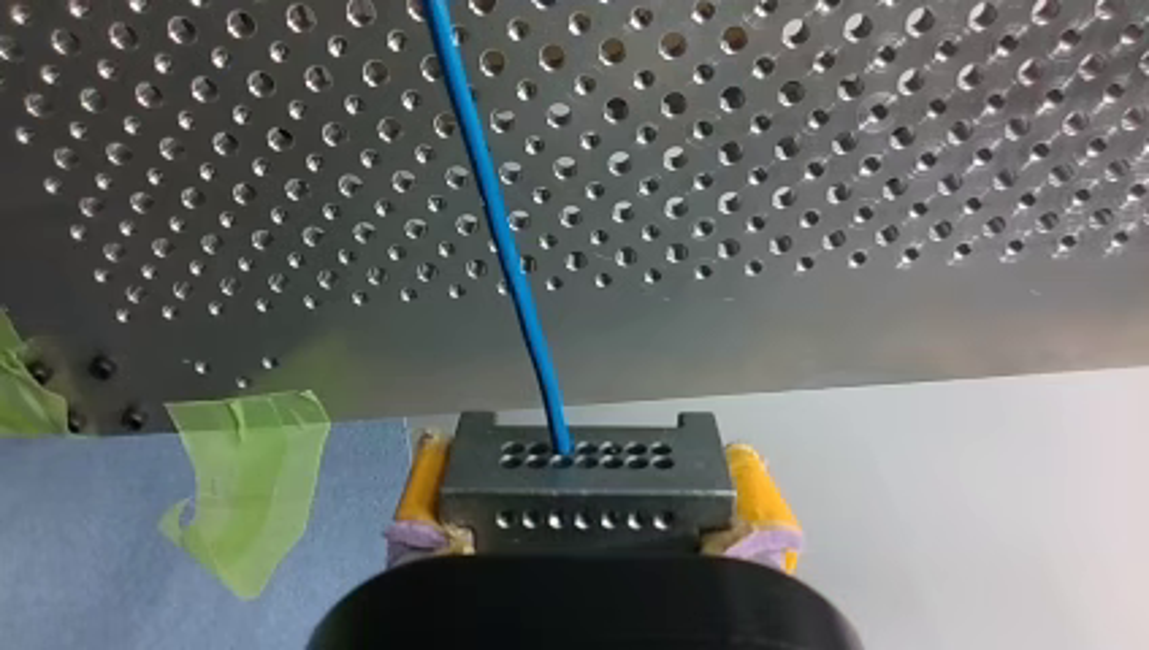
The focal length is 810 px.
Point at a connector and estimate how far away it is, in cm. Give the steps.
Location: (583, 478)
Endpoints: (440, 482), (730, 482)
Span in the image = 730 - 440 = 290 px
Physical span ≈ 4.1 cm
Distance = focal length × physical span / span in the image = 810 × 4.1 / 290 = 11.5 cm
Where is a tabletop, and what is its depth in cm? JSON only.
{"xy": [952, 486], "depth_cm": 58.5}
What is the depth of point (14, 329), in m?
0.34
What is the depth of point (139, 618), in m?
0.53
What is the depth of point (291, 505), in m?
0.37
